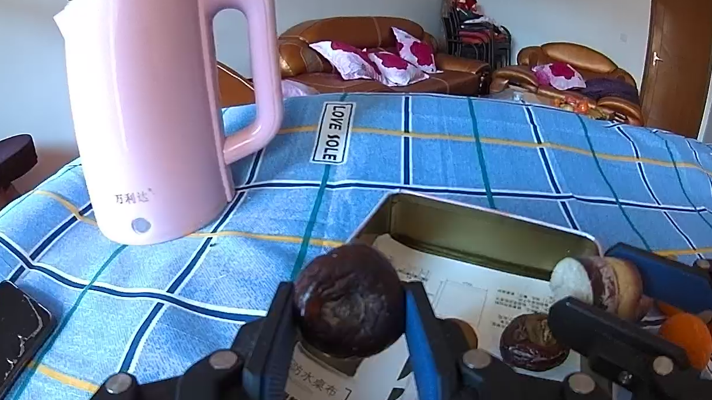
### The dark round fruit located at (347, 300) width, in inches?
Approximately 1.4 inches.

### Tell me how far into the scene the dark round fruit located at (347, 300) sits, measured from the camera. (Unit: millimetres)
Approximately 104 millimetres.

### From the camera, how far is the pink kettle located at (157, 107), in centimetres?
Approximately 22.8 centimetres.

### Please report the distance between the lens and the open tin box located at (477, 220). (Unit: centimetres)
Approximately 22.7 centimetres.

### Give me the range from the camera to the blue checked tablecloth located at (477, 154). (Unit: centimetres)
Approximately 35.2 centimetres.

